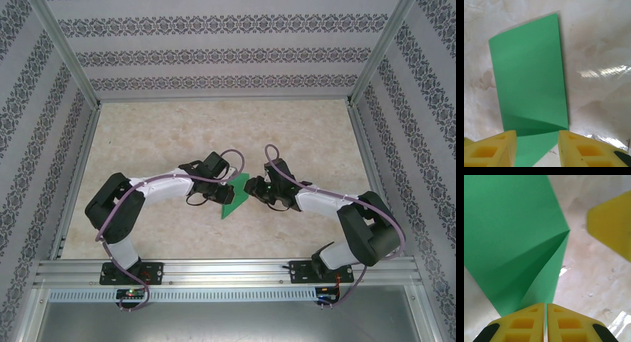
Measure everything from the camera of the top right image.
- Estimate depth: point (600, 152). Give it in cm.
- 6.6 cm.
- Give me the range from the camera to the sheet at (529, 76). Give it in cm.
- 13.9 cm.
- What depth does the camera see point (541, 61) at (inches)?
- 5.0 in.
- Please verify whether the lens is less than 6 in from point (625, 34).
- Yes.
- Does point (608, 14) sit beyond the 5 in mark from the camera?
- No.
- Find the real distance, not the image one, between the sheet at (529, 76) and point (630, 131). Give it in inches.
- 3.7 in.
